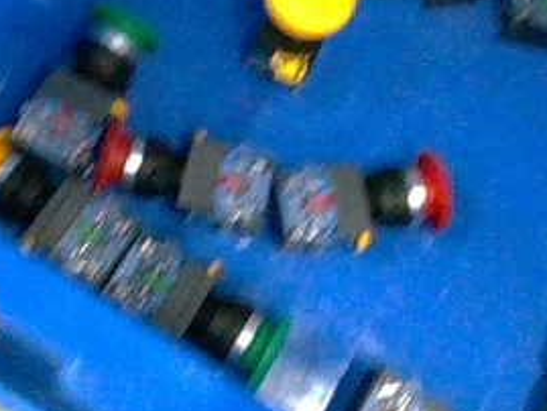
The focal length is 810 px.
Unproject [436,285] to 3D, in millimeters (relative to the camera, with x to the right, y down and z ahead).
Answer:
(70, 34, 362)

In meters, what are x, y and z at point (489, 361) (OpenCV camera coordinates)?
(0.091, 0.065, 0.357)

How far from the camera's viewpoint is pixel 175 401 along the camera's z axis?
0.178m

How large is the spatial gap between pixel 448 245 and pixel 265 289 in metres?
0.086

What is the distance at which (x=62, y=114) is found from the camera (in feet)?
1.057

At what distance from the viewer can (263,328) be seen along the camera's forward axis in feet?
1.036

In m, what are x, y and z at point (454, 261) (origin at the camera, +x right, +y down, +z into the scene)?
(0.079, 0.024, 0.367)

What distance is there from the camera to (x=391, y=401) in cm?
32.2

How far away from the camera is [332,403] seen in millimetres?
340

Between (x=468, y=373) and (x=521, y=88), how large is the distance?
138 mm

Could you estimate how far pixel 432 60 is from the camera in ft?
1.279

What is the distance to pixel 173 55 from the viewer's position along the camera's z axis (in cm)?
36.5

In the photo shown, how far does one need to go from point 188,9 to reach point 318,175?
0.102 m

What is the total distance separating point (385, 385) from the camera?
326mm

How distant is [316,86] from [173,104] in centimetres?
6.7

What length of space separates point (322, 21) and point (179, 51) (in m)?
0.073

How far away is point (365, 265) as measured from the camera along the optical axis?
0.357 metres

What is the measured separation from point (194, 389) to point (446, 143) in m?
0.233
